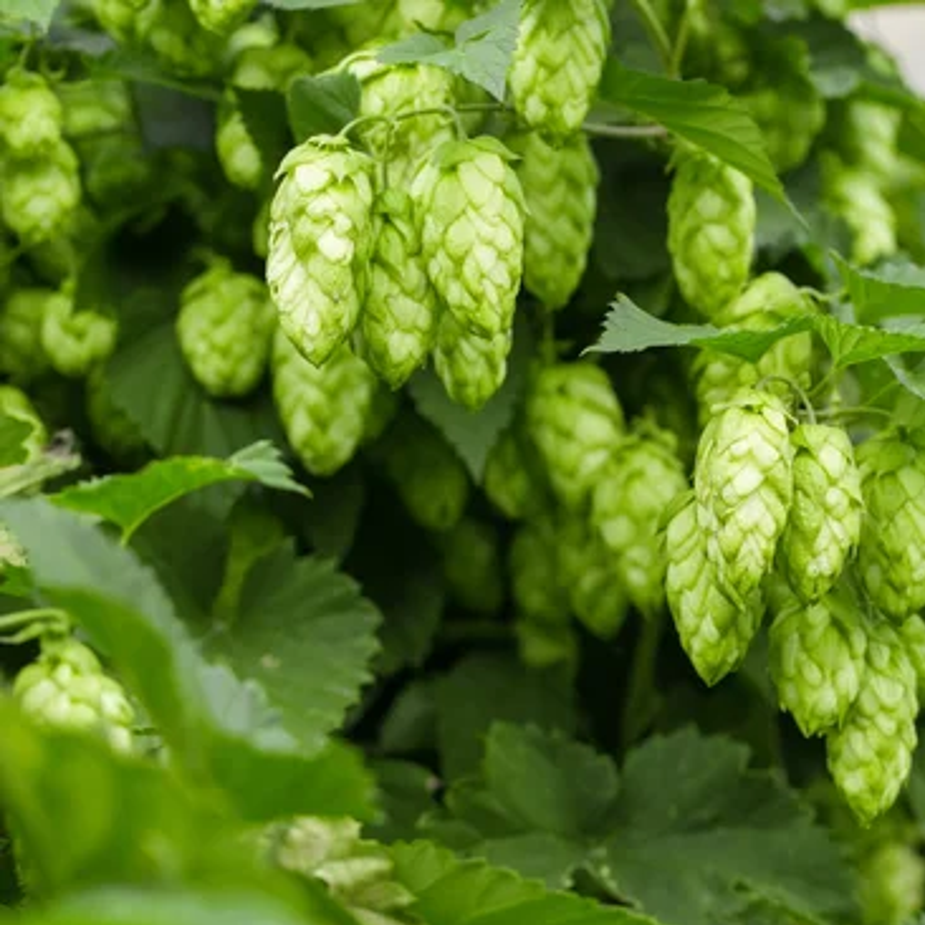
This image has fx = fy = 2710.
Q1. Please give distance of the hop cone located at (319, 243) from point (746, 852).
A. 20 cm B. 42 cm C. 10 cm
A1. A. 20 cm

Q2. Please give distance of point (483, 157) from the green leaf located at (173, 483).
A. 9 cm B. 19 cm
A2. A. 9 cm

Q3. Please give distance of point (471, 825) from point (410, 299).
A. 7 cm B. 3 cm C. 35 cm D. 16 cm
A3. D. 16 cm

